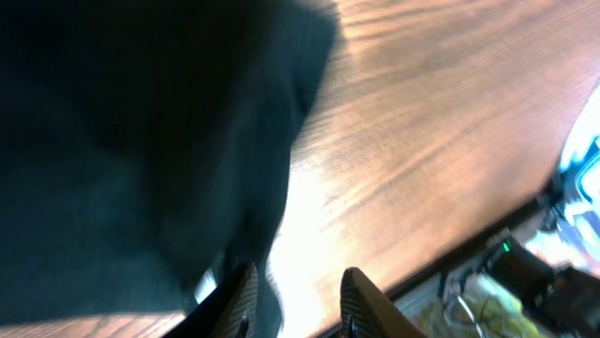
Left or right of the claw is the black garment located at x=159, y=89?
Left
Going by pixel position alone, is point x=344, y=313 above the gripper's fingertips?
No
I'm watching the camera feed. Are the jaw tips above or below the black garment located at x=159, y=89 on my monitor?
Below
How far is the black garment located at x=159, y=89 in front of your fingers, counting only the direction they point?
9.0 centimeters
